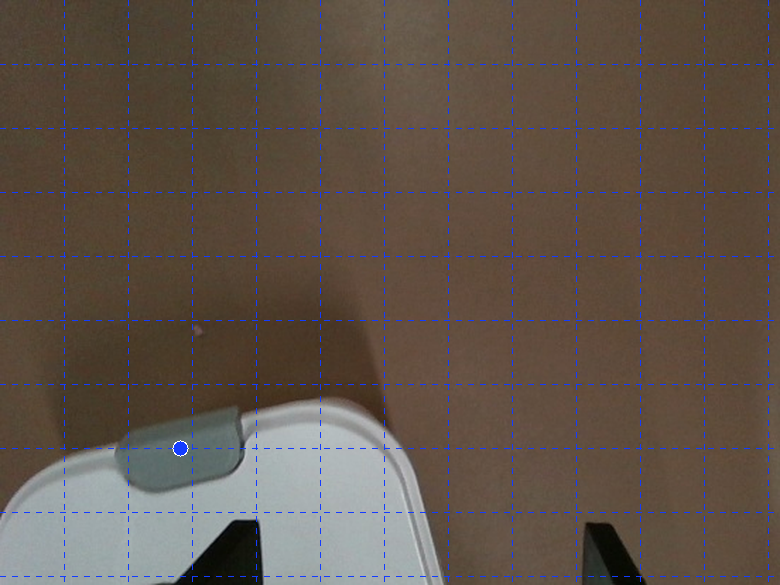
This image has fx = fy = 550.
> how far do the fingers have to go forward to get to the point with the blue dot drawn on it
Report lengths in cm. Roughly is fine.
Approximately 12 cm.
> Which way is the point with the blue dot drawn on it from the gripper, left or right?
Left.
